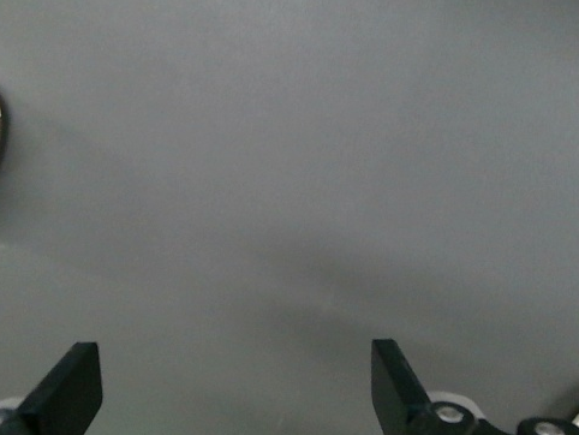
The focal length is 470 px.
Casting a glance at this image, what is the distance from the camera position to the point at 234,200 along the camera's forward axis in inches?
19.92

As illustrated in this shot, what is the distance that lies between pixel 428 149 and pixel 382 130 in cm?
5.2

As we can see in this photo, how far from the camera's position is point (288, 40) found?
1.523 ft

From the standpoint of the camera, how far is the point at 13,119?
0.491 metres

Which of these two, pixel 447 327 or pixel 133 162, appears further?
pixel 447 327

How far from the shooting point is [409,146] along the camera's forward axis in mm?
486

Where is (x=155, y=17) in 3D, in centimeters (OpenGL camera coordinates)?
(-13.8, 20.6, -46.2)

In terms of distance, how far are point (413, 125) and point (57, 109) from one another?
0.381 meters

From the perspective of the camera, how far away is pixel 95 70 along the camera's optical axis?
477 millimetres

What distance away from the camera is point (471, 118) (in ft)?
1.567

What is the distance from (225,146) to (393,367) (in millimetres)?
390

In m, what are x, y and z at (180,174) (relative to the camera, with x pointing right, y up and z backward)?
(-0.119, 0.047, -0.501)

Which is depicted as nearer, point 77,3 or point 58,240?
point 77,3

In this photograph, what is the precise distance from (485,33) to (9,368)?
0.665 meters

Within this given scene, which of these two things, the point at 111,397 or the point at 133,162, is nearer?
the point at 133,162

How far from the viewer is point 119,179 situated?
504mm

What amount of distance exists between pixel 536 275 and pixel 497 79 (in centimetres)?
21.4

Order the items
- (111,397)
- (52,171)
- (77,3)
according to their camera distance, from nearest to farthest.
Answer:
(77,3) < (52,171) < (111,397)

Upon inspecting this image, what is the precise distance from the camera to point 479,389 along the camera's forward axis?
0.551 meters

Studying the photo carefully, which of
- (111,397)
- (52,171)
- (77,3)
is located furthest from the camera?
(111,397)

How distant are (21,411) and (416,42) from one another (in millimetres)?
455

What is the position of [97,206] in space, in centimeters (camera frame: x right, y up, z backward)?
(-21.6, 1.3, -51.3)

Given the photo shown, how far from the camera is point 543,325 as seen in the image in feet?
1.738
